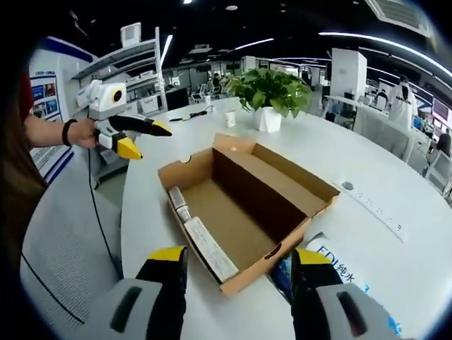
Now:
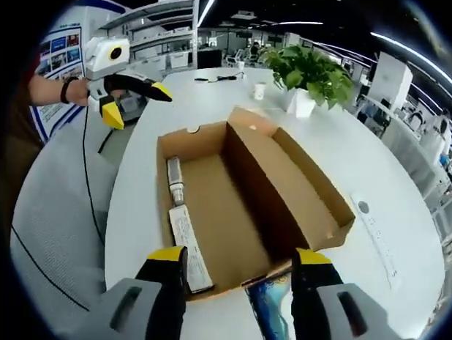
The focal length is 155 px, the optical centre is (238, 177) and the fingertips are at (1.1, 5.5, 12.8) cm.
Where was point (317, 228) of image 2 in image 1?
[310, 207]
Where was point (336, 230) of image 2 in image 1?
[324, 205]
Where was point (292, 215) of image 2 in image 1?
[289, 201]
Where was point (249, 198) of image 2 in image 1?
[246, 206]
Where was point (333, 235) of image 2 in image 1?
[322, 209]
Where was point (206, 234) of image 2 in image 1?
[222, 234]
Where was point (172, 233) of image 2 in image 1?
[192, 240]
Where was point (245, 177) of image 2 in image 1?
[239, 188]
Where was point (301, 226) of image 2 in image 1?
[298, 207]
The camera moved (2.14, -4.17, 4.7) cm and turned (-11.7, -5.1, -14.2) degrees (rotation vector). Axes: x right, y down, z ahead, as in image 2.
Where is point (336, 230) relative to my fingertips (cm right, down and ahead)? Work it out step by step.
Match in image 1: (324, 205)
Lens distortion: too large to triangulate
Estimated depth ≈ 23.1 cm
Right of the camera ≈ 18.0 cm
Down from the camera ≈ 9.7 cm
From the fingertips = (right, down, depth) − fingertips = (18.0, 9.7, 23.1) − (1.1, 5.5, 12.8) = (16.9, 4.2, 10.3) cm
Is that point where the fingertips would close? no
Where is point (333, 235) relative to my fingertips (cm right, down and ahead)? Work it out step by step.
Match in image 1: (322, 209)
Lens distortion: too large to triangulate
Estimated depth ≈ 20.4 cm
Right of the camera ≈ 15.3 cm
Down from the camera ≈ 9.3 cm
From the fingertips = (right, down, depth) − fingertips = (15.3, 9.3, 20.4) − (1.1, 5.5, 12.8) = (14.2, 3.8, 7.6) cm
Is that point where the fingertips would close? no
